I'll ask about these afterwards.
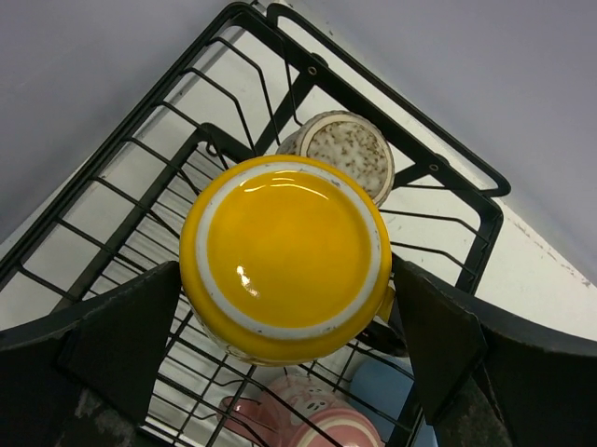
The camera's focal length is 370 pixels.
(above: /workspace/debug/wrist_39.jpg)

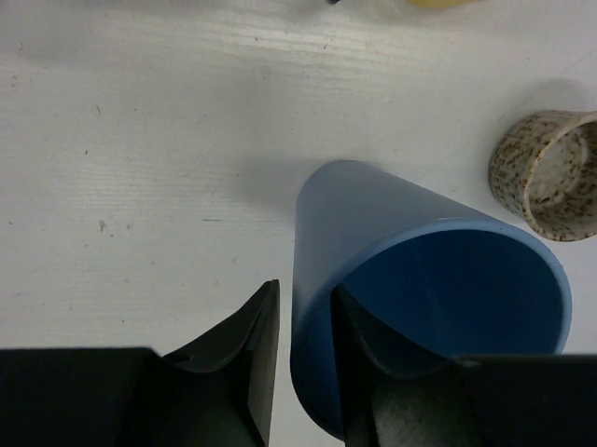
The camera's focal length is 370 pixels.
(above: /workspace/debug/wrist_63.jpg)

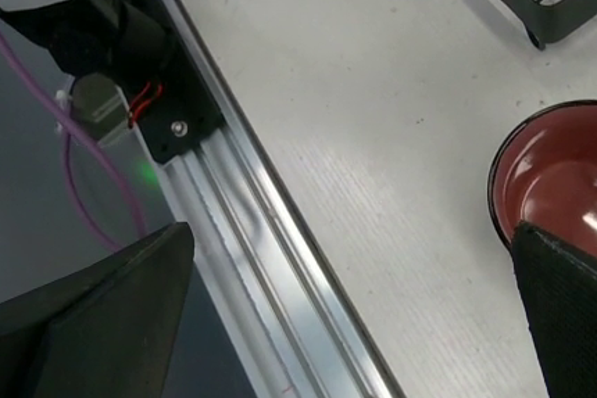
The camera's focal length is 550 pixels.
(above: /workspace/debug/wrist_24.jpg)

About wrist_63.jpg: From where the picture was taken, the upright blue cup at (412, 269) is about 0.195 metres away.
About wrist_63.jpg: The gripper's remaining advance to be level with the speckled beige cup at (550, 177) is 0.089 metres.
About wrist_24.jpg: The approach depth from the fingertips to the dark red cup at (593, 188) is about 0.099 metres.
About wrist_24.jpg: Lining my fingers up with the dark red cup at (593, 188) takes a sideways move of 0.136 metres right.
